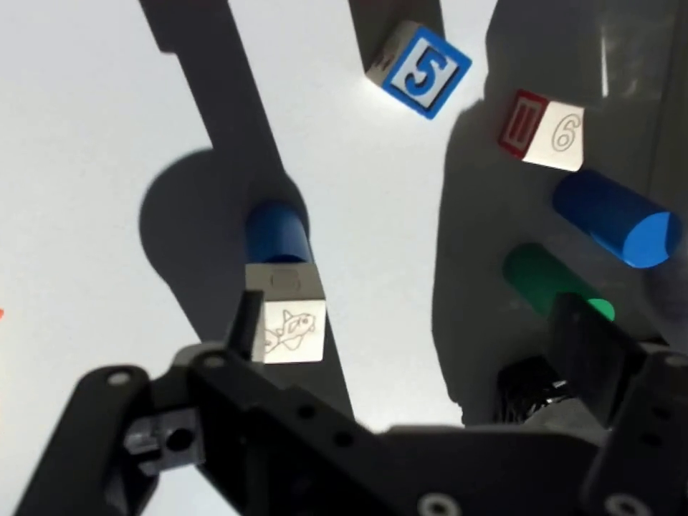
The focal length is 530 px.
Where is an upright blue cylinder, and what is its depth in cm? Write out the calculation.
Location: (276, 233)
Opposite edges: (244, 232), (306, 230)
Size in pixels = sqrt((306 - 244)^2 + (232 - 230)^2) = 62 px
Real size ≈ 3.0 cm
Depth = focal length * real size / size in pixels = 530 * 3.0 / 62 = 25.6 cm
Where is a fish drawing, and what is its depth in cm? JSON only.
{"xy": [294, 329], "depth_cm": 20.3}
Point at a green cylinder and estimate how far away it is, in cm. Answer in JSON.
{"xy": [547, 277], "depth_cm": 27.9}
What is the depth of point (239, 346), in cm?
12.5
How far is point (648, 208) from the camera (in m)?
0.24
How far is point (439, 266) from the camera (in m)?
0.31
